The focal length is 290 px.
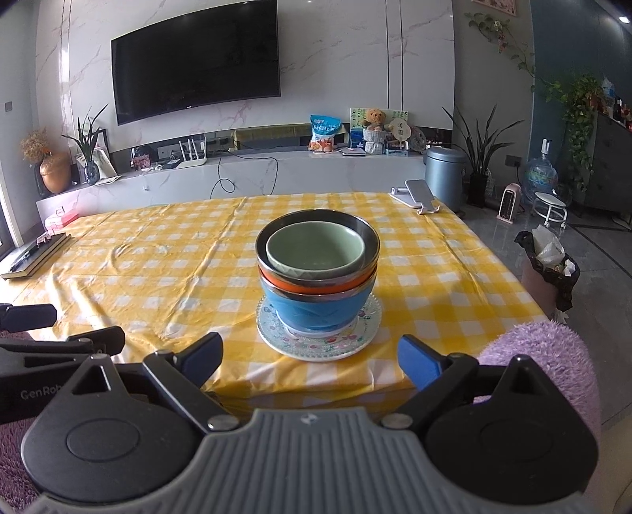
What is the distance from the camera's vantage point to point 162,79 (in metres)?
1.477

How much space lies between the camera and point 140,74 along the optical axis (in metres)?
1.434

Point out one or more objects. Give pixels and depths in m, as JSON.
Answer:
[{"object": "stand", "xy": [419, 196], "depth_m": 0.650}, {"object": "blue bowl", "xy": [316, 312], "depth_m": 0.275}, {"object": "black bag", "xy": [550, 273], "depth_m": 0.705}, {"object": "pale green bowl", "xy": [316, 249], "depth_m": 0.322}, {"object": "orange bowl", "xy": [316, 286], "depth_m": 0.259}, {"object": "floral plate", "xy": [348, 346], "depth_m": 0.301}]

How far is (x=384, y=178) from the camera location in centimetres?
171.9

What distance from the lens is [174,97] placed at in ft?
5.109

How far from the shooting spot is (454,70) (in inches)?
60.12

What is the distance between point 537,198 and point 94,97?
3355mm

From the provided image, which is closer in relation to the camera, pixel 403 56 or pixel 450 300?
pixel 450 300

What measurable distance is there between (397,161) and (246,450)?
1834 mm

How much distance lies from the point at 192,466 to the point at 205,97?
2000 millimetres

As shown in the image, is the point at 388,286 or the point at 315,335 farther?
the point at 388,286

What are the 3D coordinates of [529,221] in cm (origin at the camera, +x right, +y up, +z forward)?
(150.6, 30.9, 161.7)

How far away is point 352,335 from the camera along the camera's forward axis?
31.7 centimetres

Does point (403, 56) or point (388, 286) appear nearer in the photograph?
point (388, 286)

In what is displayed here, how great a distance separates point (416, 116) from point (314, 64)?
760 millimetres

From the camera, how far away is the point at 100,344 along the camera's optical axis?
137 mm

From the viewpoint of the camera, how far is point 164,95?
153.7 centimetres

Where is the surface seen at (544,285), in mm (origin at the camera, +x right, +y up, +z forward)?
(761, -63, 742)
